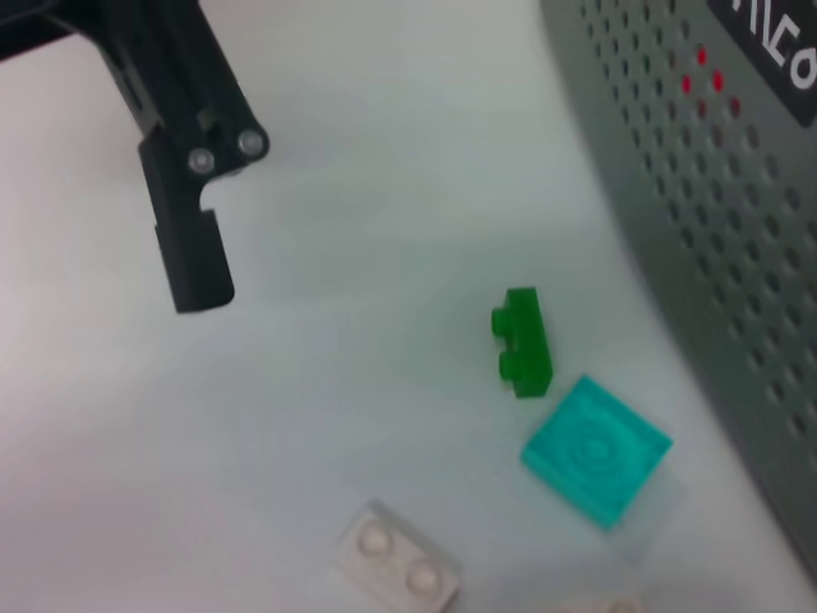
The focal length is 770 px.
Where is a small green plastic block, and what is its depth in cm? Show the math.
Location: (526, 367)
Endpoints: (512, 289), (530, 396)
Size in the image = sqrt((530 - 512)^2 + (396 - 289)^2) = 109 px
True size ≈ 3.4 cm
Depth = focal length * true size / size in the image = 770 * 3.4 / 109 = 24.0 cm
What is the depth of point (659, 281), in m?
0.25
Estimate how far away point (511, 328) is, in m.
0.24
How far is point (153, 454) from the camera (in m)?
0.23
